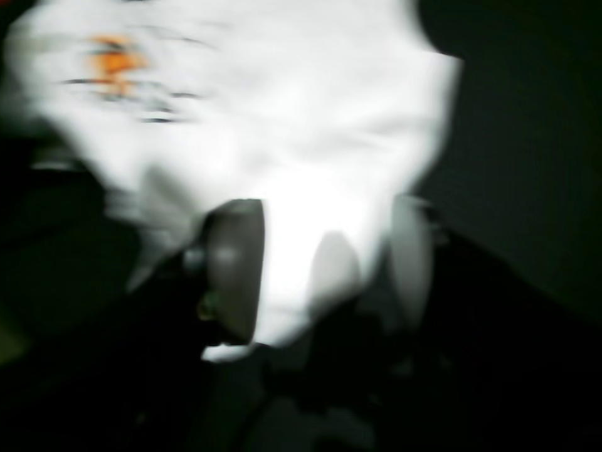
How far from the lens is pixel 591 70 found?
7.43 inches

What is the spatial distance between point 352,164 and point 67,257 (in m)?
0.227

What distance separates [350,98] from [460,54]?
7.7 centimetres

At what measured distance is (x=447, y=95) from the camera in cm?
21.3

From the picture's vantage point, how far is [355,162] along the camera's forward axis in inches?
8.73

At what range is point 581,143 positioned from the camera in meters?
0.179

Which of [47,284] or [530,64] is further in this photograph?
[47,284]

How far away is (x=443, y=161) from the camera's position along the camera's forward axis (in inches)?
7.89

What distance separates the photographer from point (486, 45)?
0.701 ft

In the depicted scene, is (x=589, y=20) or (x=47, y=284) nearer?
(x=589, y=20)

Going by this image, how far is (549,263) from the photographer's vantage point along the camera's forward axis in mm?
167

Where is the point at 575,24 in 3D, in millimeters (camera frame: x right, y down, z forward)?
(170, -125, 200)

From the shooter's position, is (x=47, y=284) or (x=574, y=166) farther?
(x=47, y=284)

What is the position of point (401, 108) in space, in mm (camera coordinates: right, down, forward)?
(65, -76, 219)

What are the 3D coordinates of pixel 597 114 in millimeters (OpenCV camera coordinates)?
(166, -62, 181)

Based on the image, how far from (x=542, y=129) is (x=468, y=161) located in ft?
0.144

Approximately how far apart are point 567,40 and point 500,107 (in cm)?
6.2

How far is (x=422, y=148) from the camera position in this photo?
208mm

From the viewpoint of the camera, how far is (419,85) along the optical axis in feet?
0.724

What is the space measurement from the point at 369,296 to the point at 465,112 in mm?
127

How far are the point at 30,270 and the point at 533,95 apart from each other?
37.6cm
